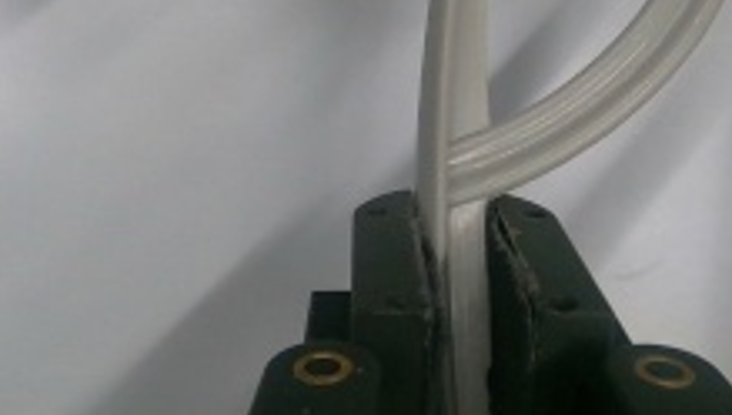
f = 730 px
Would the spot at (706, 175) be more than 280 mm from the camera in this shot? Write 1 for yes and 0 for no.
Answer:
0
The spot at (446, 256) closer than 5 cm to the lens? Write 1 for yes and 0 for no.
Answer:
0
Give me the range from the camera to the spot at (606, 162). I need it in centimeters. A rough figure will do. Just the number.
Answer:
14
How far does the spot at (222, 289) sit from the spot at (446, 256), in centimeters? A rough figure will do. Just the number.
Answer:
5
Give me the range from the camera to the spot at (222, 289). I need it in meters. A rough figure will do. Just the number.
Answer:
0.13
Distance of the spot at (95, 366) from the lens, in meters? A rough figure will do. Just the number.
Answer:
0.12
